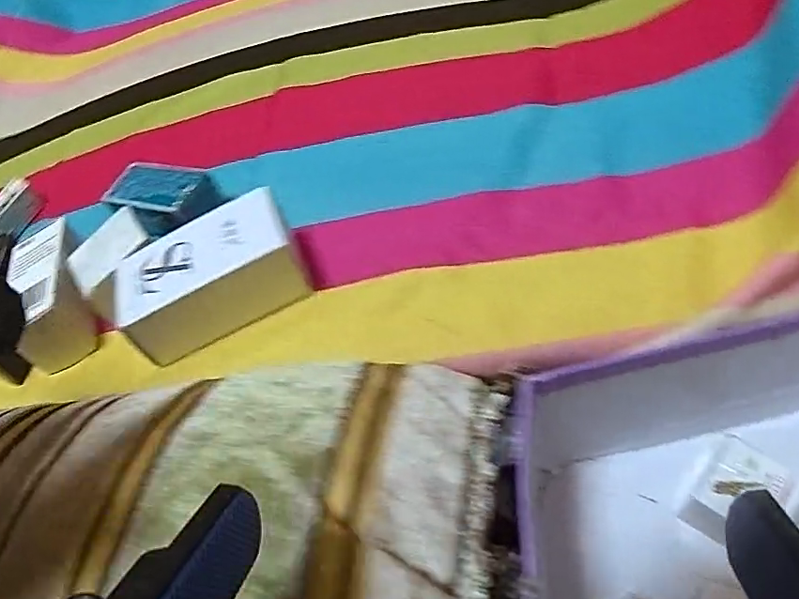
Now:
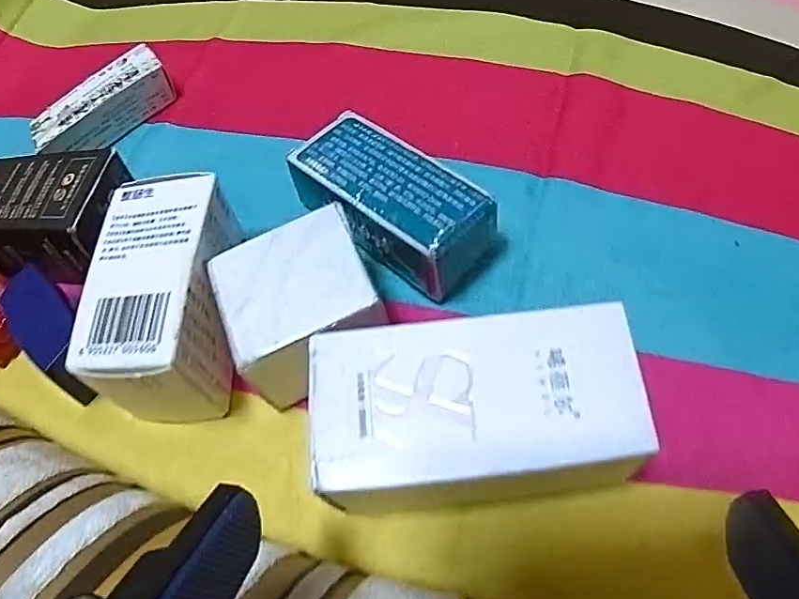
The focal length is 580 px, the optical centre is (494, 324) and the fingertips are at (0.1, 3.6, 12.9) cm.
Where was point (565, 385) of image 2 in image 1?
[234, 233]
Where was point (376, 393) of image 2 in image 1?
[144, 273]
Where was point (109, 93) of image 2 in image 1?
[1, 211]
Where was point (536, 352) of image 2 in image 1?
[219, 224]
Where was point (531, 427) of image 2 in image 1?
[219, 257]
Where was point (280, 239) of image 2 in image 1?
[100, 233]
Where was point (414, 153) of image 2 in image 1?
[172, 168]
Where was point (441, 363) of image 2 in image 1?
[175, 248]
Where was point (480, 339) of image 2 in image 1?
[192, 230]
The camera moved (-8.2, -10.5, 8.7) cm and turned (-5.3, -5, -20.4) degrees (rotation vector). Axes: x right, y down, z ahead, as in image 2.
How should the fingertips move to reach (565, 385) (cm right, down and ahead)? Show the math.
In image 1: (234, 233)
Lens distortion: too large to triangulate
Depth ≈ 13.8 cm
Right of the camera = (x - centre x) · depth / focal length = (565 - 494) · 13.8 / 580 = 1.7 cm
Down from the camera = (y - centre y) · depth / focal length = (385 - 324) · 13.8 / 580 = 1.5 cm
Offset = (right, down, depth) - fingertips = (1.7, 1.5, 13.8) - (0.1, 3.6, 12.9) = (1.6, -2.1, 0.9) cm
Between the fingers? no
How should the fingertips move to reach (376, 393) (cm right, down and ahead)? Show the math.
In image 1: (144, 273)
Lens distortion: too large to triangulate
Depth ≈ 13.5 cm
Right of the camera = (x - centre x) · depth / focal length = (376 - 494) · 13.5 / 580 = -2.7 cm
Down from the camera = (y - centre y) · depth / focal length = (393 - 324) · 13.5 / 580 = 1.6 cm
Offset = (right, down, depth) - fingertips = (-2.7, 1.6, 13.5) - (0.1, 3.6, 12.9) = (-2.8, -2.0, 0.6) cm
Between the fingers? maybe
